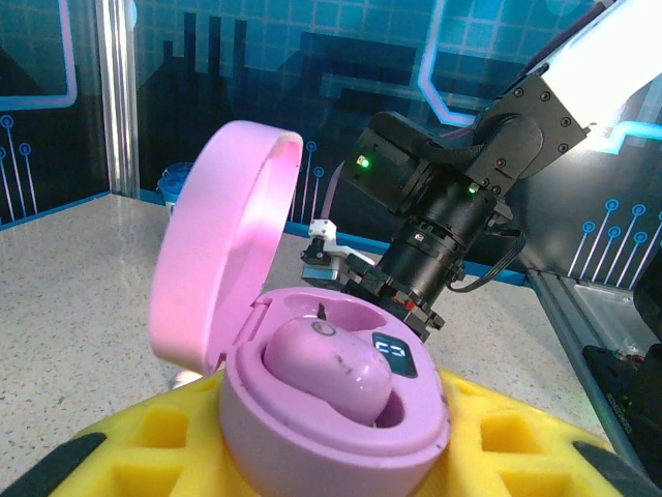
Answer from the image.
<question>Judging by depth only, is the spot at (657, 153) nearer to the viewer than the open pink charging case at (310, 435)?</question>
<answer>No.</answer>
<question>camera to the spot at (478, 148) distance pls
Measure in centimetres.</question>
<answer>Approx. 28.8 centimetres.</answer>
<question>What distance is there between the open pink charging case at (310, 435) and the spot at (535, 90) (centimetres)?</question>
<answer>Approx. 29.1 centimetres.</answer>
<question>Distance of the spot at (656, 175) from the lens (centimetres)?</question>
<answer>Approx. 56.2 centimetres.</answer>
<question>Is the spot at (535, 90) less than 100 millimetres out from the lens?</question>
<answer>No.</answer>
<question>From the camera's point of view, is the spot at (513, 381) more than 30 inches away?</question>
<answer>No.</answer>
